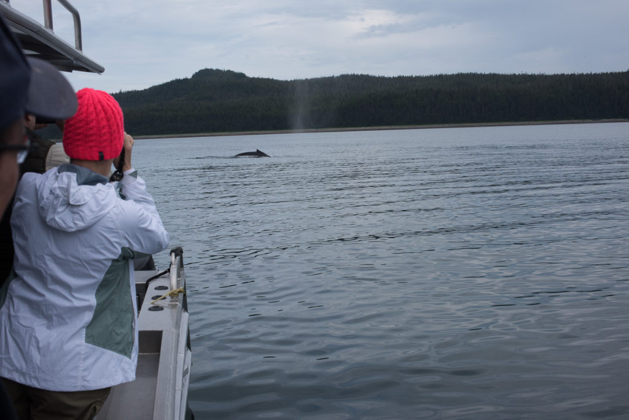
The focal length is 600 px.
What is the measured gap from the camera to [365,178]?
97.6 feet

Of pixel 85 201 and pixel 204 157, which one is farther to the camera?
pixel 204 157

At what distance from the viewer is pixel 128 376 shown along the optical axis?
2787 mm

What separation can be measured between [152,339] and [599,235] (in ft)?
38.6

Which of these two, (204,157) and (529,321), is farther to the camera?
(204,157)

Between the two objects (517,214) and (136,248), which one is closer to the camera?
(136,248)

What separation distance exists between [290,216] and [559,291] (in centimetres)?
1015

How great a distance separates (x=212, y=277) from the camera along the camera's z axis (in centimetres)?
1098

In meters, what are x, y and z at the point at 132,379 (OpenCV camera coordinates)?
(-0.86, 0.80, 2.81)

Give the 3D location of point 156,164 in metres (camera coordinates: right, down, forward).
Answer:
(-13.77, -3.95, 52.12)

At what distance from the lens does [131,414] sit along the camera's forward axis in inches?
147

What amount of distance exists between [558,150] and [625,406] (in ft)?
151

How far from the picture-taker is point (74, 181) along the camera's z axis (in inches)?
104

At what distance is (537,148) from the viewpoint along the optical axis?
5362 cm

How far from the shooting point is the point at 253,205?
69.3ft

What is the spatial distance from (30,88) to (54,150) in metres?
2.54

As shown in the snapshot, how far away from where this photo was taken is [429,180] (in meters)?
27.8

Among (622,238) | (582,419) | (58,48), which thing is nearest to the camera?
(58,48)

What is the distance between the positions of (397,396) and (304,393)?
3.14 feet

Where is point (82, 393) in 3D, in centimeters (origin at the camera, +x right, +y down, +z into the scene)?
(-106, 83, 271)

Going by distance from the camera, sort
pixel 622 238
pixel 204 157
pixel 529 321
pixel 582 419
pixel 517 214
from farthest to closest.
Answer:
pixel 204 157, pixel 517 214, pixel 622 238, pixel 529 321, pixel 582 419

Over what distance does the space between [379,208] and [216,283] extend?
9.43 metres

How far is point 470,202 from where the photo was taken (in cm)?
1953
